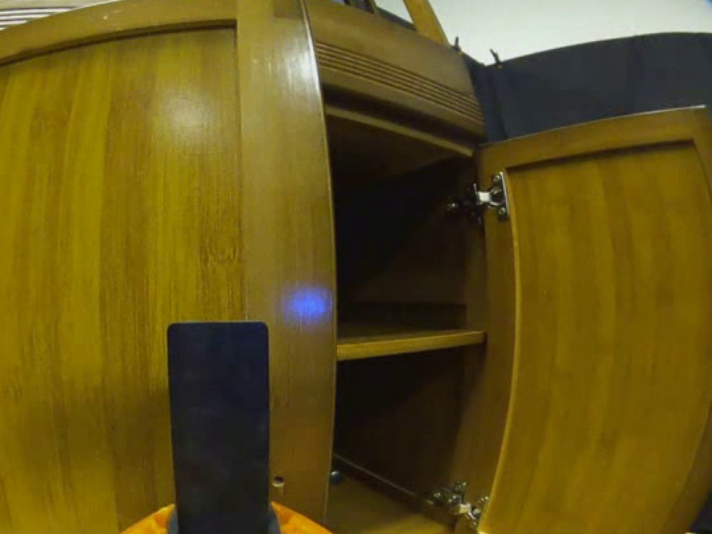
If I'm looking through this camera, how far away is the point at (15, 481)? Around 0.102 m
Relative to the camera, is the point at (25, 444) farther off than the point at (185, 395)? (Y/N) Y
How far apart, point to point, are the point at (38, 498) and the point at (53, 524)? Around 0.015 m
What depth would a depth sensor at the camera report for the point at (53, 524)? Around 0.106 m
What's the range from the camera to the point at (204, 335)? Around 0.091 m
